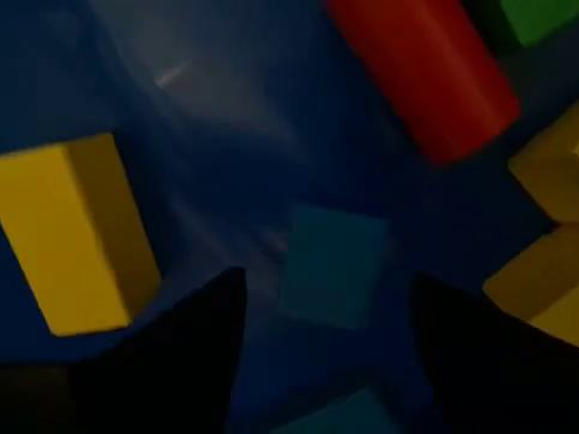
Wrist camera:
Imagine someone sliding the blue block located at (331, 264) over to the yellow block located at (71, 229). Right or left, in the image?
left

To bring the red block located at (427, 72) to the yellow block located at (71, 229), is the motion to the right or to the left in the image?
left

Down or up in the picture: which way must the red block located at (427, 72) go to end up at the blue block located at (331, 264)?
down

